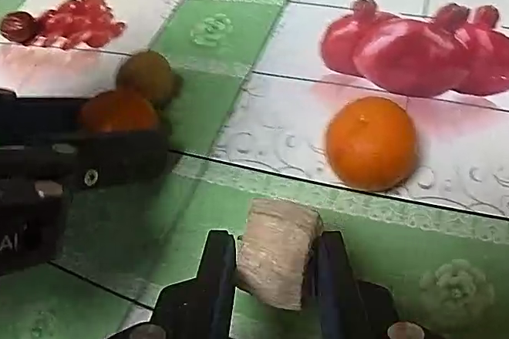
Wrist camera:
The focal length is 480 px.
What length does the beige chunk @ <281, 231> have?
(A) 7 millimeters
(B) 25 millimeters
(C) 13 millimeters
B
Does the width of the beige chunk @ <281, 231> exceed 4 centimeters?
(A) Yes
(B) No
B
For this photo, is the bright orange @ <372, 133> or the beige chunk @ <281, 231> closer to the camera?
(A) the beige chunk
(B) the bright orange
A
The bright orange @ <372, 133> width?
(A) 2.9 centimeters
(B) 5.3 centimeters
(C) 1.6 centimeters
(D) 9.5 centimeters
A
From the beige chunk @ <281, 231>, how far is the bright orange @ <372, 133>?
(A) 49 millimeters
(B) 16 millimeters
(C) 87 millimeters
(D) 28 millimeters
A
